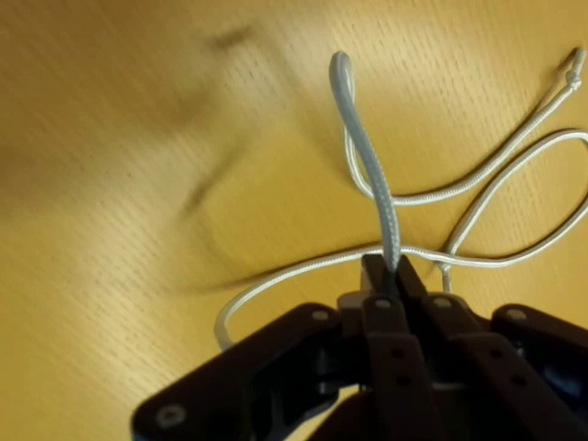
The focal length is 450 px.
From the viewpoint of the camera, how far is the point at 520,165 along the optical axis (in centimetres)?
31.1

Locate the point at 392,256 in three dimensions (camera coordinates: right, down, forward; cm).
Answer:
(3.5, 1.3, 15.9)

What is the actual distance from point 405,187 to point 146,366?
0.206 m

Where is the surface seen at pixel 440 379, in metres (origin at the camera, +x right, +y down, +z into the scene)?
(0.036, 0.039, 0.110)

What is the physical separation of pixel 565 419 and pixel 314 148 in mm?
216

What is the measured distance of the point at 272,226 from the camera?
283 millimetres

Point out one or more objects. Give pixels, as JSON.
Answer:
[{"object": "rope", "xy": [373, 165]}]

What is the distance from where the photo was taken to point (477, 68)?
0.936ft

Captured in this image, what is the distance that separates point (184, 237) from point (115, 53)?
0.104 metres

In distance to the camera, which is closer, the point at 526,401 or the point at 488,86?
the point at 526,401

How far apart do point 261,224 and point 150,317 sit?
89 mm

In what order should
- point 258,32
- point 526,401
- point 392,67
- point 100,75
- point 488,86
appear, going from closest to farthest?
point 526,401, point 100,75, point 258,32, point 392,67, point 488,86

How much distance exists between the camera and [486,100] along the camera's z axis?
296 millimetres

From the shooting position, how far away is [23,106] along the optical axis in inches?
8.34

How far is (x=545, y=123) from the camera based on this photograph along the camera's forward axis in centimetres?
31.1

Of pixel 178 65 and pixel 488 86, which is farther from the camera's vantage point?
pixel 488 86

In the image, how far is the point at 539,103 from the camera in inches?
12.25

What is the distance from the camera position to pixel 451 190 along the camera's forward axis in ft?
1.013
